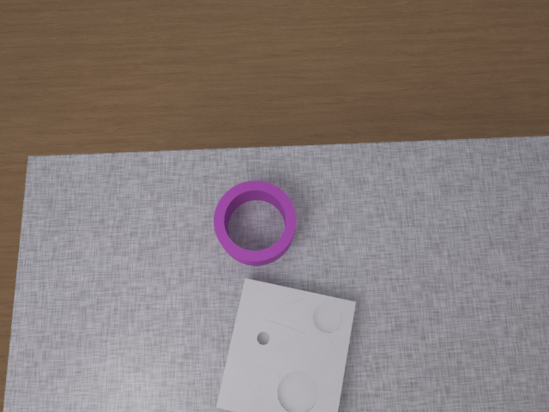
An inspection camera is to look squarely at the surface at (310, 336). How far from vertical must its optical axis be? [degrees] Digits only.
0

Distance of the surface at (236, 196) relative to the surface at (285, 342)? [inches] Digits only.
7

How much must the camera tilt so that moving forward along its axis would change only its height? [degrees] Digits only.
14

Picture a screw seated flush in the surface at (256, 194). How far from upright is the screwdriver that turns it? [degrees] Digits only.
89

